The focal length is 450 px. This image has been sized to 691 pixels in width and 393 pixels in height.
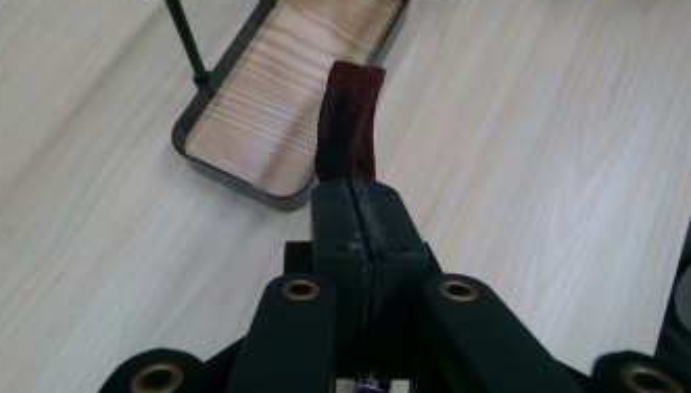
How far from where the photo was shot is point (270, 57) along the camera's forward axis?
333 millimetres

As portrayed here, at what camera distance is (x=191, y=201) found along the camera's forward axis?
0.30 metres

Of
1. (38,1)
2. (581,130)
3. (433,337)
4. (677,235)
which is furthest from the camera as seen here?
(38,1)

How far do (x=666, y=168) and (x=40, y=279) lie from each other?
424 mm

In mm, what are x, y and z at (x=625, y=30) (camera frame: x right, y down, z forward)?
(214, -128, 362)

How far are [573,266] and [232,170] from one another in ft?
0.74

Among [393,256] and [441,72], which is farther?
[441,72]

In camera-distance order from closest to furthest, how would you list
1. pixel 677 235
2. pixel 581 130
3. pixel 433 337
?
pixel 433 337 → pixel 677 235 → pixel 581 130

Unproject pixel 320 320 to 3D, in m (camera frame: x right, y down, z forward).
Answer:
(-0.004, 0.018, 0.067)

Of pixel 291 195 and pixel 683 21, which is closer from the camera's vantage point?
pixel 291 195

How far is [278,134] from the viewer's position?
31.1 centimetres

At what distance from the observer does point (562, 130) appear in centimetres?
33.0

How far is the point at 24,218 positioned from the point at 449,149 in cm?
29.9

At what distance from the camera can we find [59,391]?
0.850 ft

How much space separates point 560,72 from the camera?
0.35m

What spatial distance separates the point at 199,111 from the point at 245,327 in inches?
5.87

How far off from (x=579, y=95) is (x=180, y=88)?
295 mm

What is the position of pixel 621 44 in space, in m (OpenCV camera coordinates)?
(0.208, -0.115, 0.357)

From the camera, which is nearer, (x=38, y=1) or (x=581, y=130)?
(x=581, y=130)

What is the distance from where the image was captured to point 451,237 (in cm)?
30.0

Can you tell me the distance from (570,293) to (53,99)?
387mm

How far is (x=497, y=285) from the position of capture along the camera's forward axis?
29.0cm

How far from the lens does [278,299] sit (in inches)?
2.80
